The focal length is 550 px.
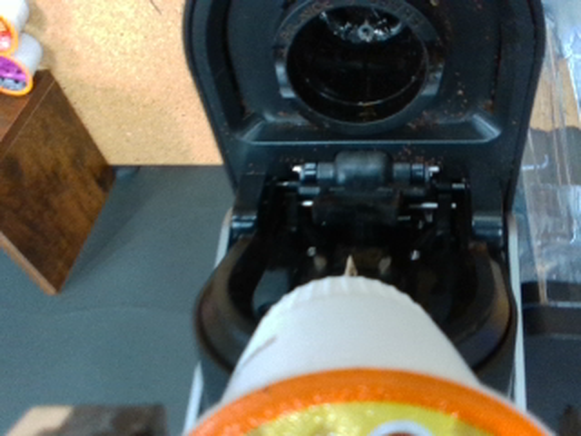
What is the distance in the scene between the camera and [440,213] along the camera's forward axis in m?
0.227

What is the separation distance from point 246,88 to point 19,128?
410mm

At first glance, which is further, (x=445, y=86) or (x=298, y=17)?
(x=445, y=86)

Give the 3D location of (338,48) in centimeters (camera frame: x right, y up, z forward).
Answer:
(1.6, 7.0, 23.1)

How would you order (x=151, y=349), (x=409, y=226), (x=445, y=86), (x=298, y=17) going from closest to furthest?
(x=298, y=17) < (x=445, y=86) < (x=409, y=226) < (x=151, y=349)

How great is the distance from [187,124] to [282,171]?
39.9cm

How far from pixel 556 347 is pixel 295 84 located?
0.533ft

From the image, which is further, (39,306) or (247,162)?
(39,306)

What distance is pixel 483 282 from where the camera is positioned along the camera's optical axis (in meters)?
0.180

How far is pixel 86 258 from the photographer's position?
60.6cm

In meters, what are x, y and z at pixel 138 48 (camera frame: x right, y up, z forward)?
(-0.156, 0.163, 0.540)

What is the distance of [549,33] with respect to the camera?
1.300 ft

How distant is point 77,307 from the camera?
56.3 cm

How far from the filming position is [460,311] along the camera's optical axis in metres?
0.171

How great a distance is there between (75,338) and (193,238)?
0.486ft

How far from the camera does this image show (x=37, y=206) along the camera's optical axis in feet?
1.849

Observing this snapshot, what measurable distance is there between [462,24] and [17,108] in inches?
19.35

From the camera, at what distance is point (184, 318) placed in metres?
0.525

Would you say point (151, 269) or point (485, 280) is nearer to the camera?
point (485, 280)

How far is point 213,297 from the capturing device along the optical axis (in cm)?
18.3

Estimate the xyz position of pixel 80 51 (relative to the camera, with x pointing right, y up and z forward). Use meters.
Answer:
(-0.217, 0.164, 0.555)

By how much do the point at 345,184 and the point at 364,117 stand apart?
0.093 ft

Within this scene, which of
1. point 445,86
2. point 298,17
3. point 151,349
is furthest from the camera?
point 151,349
